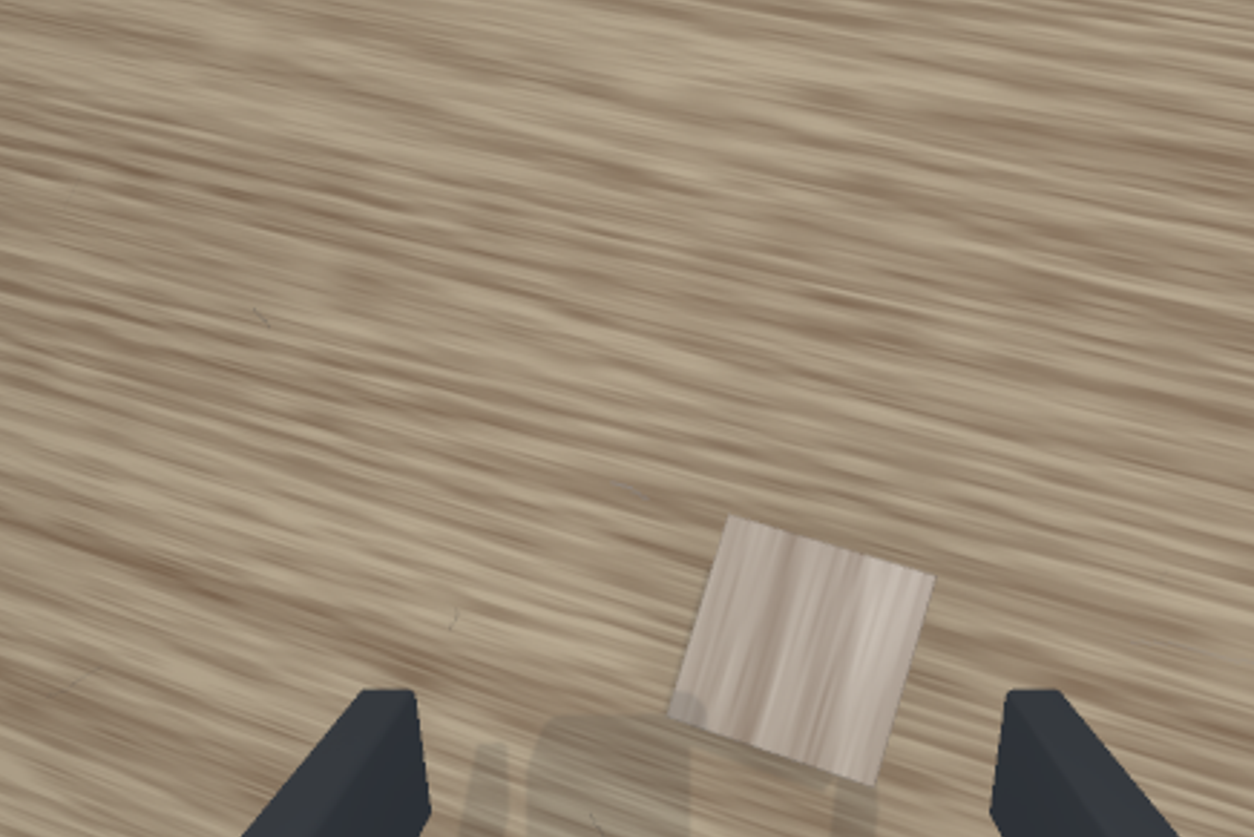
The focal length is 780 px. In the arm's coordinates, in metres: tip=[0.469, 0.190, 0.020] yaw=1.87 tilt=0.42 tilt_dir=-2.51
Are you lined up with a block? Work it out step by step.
Block: pixel (801, 648)
Spot straight below the gripper: (743, 703)
Error right in the picture ≈ 0.010 m
Error up in the picture ≈ 0.009 m
Picture right, in the arm's axes = (cos(yaw), sin(yaw)) = (cos(1.87), sin(1.87)) = (-0.295, 0.956)
Picture up, in the arm's axes = (-sin(yaw), cos(yaw)) = (-0.956, -0.295)
Move = error right × picture right + error up × picture up = 0.010 × (-0.295, 0.956) + 0.009 × (-0.956, -0.295) = (-0.012, 0.007) m
Goal = tip + move = (0.469, 0.190) + (-0.012, 0.007) = (0.457, 0.197) m
Distance to move = √((-0.012)² + 0.007²) = 0.014 m
Lined up (within 0.02 m)? 0.014 < 0.02, so yes
